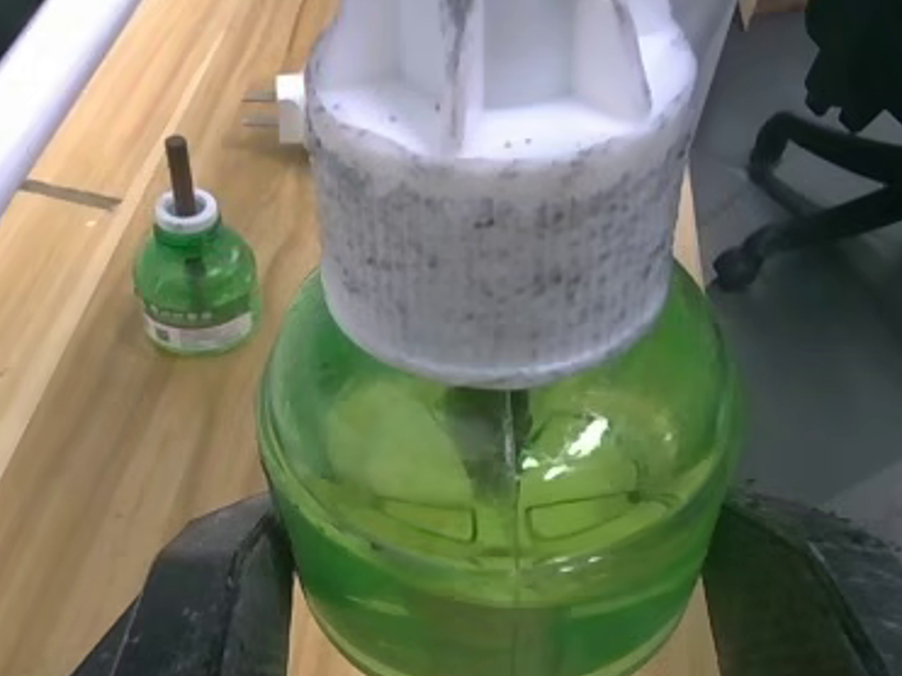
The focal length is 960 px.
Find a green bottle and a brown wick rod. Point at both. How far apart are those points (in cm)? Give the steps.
Green bottle: at (198, 275), depth ≈ 33.3 cm
Brown wick rod: at (185, 203), depth ≈ 32.2 cm
Gap across the image ≈ 2.3 cm
Depth gap = 33.3 - 32.2 = 1.1 cm
Distance = sqrt(gap across the image^2 + depth gap^2) = sqrt(2.3^2 + 1.1^2) = 2.5 cm
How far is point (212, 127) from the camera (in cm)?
44.7
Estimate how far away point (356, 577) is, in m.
0.081
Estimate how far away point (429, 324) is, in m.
0.064
